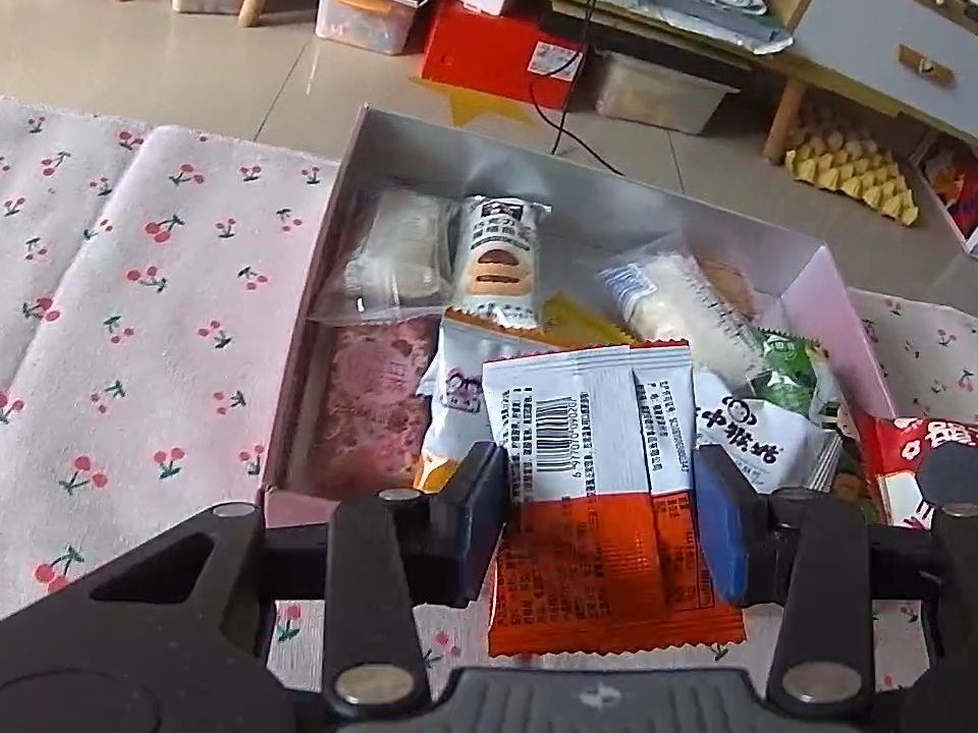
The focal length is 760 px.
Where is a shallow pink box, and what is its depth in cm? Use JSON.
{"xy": [838, 297], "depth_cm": 37.4}
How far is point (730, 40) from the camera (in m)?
1.02
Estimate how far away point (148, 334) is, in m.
0.25
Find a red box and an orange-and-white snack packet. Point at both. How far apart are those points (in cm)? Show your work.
Red box: pixel (502, 43), depth ≈ 103.4 cm
Orange-and-white snack packet: pixel (594, 409), depth ≈ 15.2 cm
Gap across the image ≈ 39.2 cm
Depth gap = 103.4 - 15.2 = 88.2 cm
Straight-line distance = sqrt(gap across the image^2 + depth gap^2) = sqrt(39.2^2 + 88.2^2) = 96.5 cm
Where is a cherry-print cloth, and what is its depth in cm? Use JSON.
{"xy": [13, 328], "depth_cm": 22.2}
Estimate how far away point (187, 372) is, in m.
0.24
